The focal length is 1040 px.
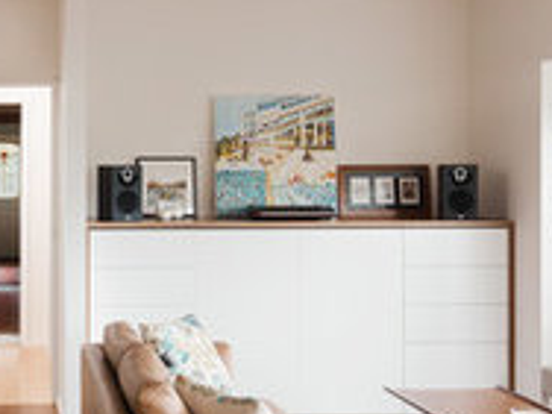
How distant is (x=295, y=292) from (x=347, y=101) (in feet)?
4.22

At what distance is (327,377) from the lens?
6.07 m

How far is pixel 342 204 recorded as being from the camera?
6.52m

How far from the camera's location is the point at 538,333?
234 inches

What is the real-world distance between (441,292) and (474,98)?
49.5 inches

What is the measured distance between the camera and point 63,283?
576 centimetres

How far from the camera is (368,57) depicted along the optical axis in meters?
6.58

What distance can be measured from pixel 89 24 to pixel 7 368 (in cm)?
287

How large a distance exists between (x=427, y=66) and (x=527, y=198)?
3.62 ft

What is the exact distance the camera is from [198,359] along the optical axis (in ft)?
14.2

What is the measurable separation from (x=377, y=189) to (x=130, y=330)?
8.48 ft

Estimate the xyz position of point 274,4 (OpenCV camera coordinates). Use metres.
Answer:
(-0.03, -1.22, 6.43)

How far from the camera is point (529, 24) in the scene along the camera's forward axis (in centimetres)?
599

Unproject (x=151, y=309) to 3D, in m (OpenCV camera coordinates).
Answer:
(-0.70, 0.58, 5.81)

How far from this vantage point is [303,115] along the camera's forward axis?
255 inches

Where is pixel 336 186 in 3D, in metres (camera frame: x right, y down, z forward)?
(0.34, -0.12, 6.49)

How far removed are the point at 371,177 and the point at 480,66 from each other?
903 millimetres

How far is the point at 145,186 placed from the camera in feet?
20.2
